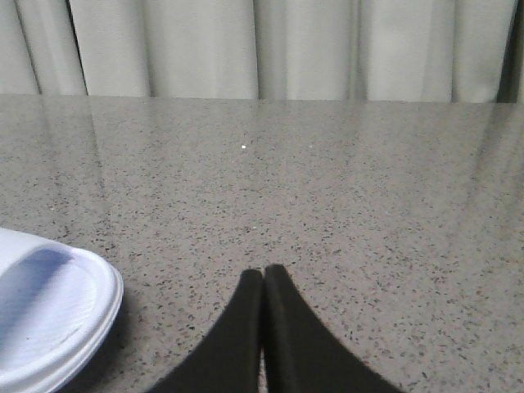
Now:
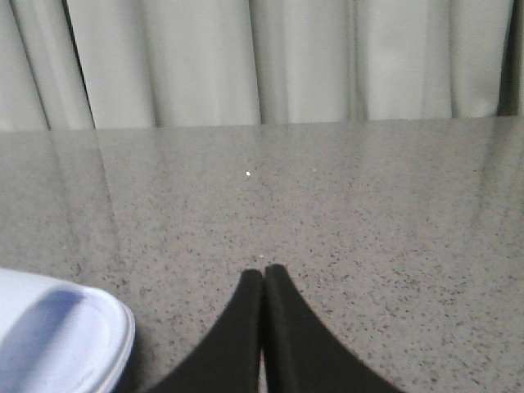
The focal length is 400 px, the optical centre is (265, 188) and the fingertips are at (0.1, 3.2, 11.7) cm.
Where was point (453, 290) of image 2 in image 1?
[445, 268]
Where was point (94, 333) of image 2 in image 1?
[81, 293]
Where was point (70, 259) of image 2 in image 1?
[58, 221]
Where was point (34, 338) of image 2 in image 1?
[19, 295]
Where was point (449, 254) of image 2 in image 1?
[442, 234]
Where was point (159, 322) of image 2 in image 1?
[148, 286]
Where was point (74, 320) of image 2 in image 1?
[60, 279]
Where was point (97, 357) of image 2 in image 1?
[82, 316]
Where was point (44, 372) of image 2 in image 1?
[28, 328]
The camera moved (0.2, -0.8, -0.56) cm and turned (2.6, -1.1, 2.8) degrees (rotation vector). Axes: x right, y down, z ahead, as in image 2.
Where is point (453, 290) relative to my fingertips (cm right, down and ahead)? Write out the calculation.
Same point in image 1: (445, 268)
Lens distortion: small
Corrected for the turn = (445, 268) rotated by (-2.6, 1.1, -2.8) degrees = (460, 279)
Shift in y = 279 - 290 = -11 px
Pixels from centre = 279 - 188 = 91 px
Depth = (focal length · move down - pixels from centre · move ahead) / shift = (400 · (-0.8) - 91 · (-0.56)) / (-11) = (-320 - (-50.96)) / (-11) = -269.04 / (-11) = 24.5 cm
Right of the camera = (x - centre x) · depth / focal length = (453 - 265) · 24.5 / 400 = 11.5 cm
Down from the camera = (y - centre y) · depth / focal length = (290 - 188) · 24.5 / 400 = 6.2 cm
Offset = (right, down, depth) - fingertips = (11.5, 6.2, 24.5) - (0.1, 3.2, 11.7) = (11.4, 3.0, 12.8) cm
Would closing now pinch that exact spot? no
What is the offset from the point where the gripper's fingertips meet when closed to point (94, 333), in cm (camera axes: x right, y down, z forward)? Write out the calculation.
Same point in image 1: (81, 293)
Lens distortion: small, but the shift is too small to rely on once the turn is undone
Estimated depth ≈ 21.0 cm
Right of the camera ≈ -8.8 cm
Down from the camera ≈ 7.5 cm
Offset = (right, down, depth) - fingertips = (-8.8, 7.5, 21.0) - (0.1, 3.2, 11.7) = (-8.9, 4.3, 9.3) cm
Would closing now pinch that exact spot? no
